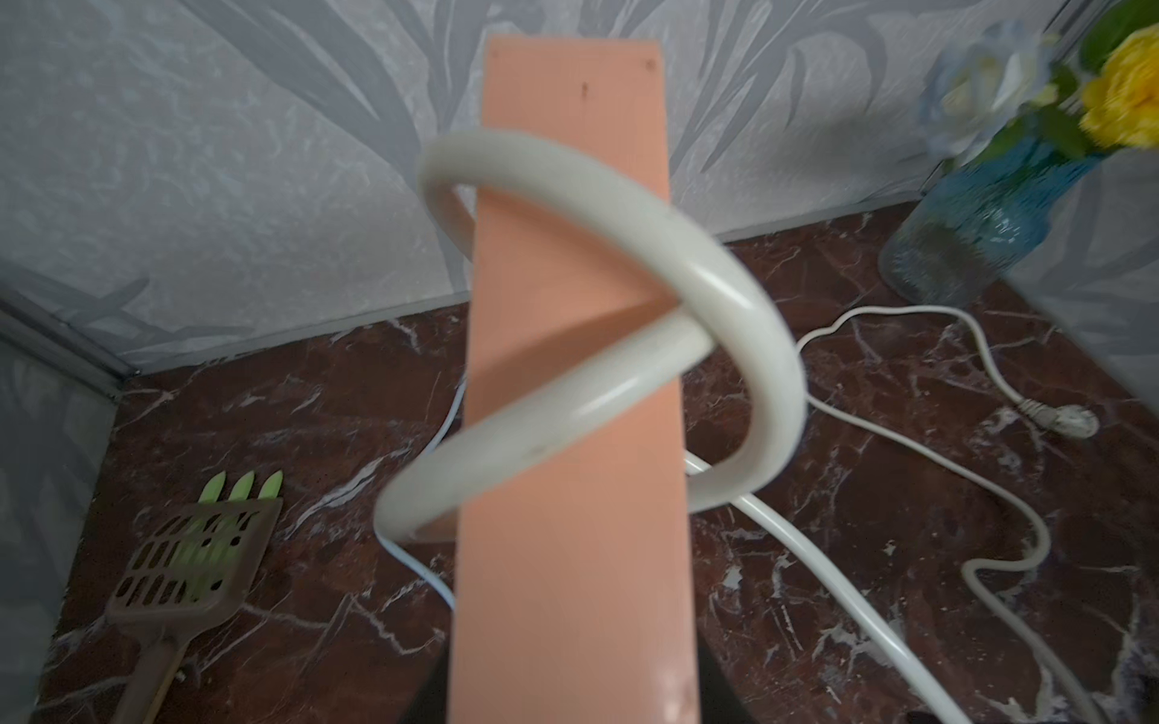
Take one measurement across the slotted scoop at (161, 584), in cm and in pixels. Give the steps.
Real size ≈ 8.8 cm
Edges: (130, 560), (215, 626)
Size in the image = √((215 - 130)² + (626 - 560)²) = 108 px
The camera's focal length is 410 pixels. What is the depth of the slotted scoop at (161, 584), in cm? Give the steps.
Depth = focal length · real size / size in the image = 410 · 8.8 / 108 = 33.4 cm
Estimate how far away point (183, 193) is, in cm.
35.5
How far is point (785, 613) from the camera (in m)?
0.354
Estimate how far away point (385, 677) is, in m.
0.319
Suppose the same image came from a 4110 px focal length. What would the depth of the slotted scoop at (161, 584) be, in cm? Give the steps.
Depth = focal length · real size / size in the image = 4110 · 8.8 / 108 = 334.9 cm
